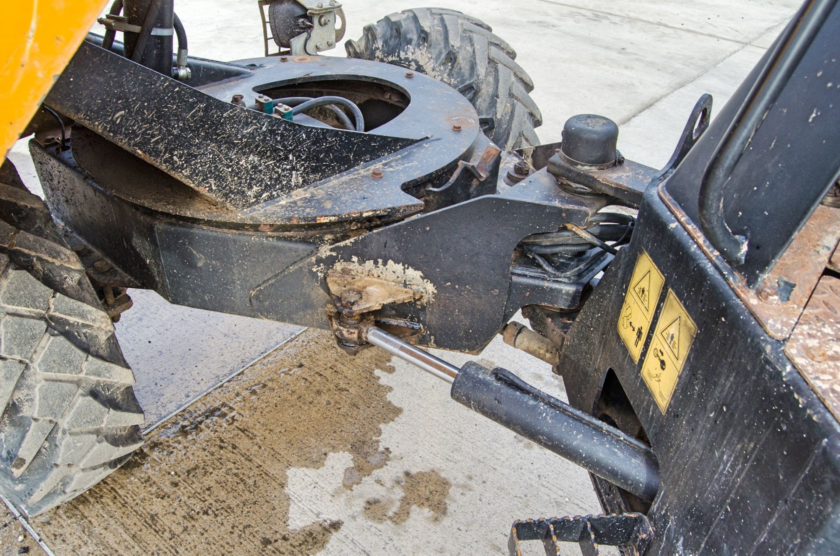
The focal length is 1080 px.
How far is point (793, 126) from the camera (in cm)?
161.4
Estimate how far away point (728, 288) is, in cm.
166.7
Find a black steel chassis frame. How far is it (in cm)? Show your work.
Pixel: (296, 210)
Endpoints: (32, 147), (599, 269)
Size in pixels = sqrt((599 - 32)^2 + (269 - 147)^2) = 580 px
Physical size: about 120.0 cm
Distance from the camera = focal length * physical size / size in pixels = 1080 * 120.0 / 580 = 223.4 cm
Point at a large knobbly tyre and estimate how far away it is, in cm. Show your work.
Pixel: (460, 66)
Endpoints: (384, 18), (542, 118)
Size in pixels = sqrt((542 - 384)^2 + (118 - 18)^2) = 187 px
Physical size: about 52.7 cm
Distance from the camera = focal length * physical size / size in pixels = 1080 * 52.7 / 187 = 304.4 cm
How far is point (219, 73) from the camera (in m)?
2.707
